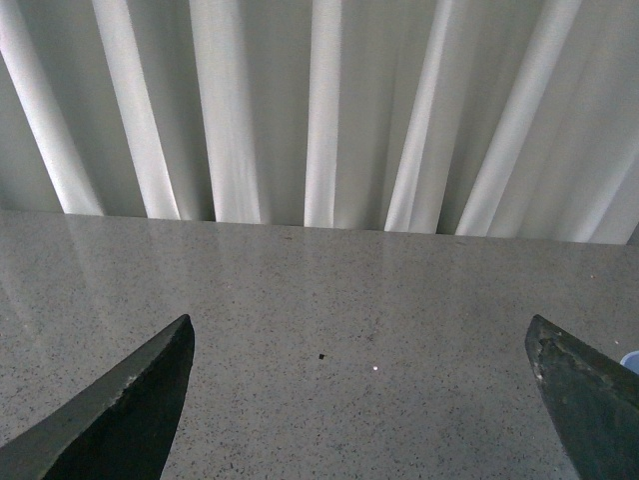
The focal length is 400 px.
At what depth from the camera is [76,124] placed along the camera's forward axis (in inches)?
23.85

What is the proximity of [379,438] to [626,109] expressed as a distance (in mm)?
550

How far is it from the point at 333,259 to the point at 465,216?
0.237m

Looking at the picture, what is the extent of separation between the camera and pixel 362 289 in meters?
0.540

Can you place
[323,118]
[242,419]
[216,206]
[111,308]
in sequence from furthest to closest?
[216,206], [323,118], [111,308], [242,419]

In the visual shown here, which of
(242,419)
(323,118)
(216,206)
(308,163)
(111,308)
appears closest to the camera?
(242,419)

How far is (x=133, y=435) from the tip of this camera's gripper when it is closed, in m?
0.054

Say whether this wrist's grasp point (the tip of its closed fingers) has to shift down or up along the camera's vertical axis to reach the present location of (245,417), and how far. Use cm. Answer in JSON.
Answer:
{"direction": "down", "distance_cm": 13.8}

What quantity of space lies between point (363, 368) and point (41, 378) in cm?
32.9

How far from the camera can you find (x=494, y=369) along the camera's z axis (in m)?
0.431

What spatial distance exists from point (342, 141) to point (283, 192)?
14.2 cm

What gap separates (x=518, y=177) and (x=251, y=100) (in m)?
0.415

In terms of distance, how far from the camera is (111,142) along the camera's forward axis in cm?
62.8

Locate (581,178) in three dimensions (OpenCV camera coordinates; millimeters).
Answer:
(416, -107, 626)

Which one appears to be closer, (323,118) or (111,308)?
(111,308)

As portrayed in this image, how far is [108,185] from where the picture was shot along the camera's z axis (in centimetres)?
67.6

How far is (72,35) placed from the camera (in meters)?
0.538

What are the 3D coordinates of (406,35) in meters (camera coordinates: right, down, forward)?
(0.118, -0.281, 0.529)

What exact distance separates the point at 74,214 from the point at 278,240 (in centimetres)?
36.5

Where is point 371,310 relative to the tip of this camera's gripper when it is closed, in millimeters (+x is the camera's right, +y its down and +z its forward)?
(58, 60, 403)

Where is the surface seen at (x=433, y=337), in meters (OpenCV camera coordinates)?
(0.135, 0.107, 0.468)

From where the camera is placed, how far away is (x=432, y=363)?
43.6 cm

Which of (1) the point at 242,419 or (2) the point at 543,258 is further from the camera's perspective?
(2) the point at 543,258

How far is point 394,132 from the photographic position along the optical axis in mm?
600

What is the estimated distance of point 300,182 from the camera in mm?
648

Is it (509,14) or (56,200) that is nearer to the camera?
(509,14)

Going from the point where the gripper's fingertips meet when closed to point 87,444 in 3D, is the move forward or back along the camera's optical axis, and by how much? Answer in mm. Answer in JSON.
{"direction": "back", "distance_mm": 40}
